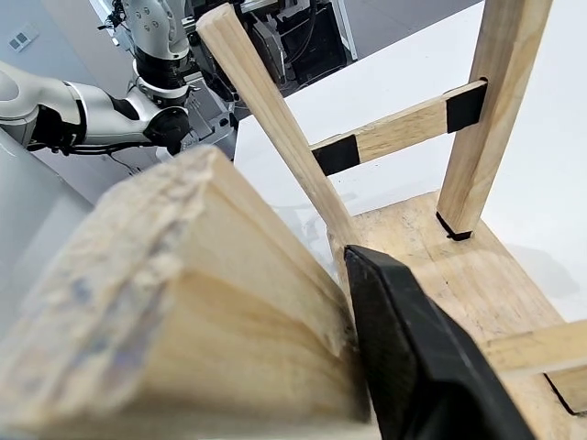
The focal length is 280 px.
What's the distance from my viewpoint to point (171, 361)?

5.5 cm

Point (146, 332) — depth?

5.8 cm

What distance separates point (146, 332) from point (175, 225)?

2.4 cm

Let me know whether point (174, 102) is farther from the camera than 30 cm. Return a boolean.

true

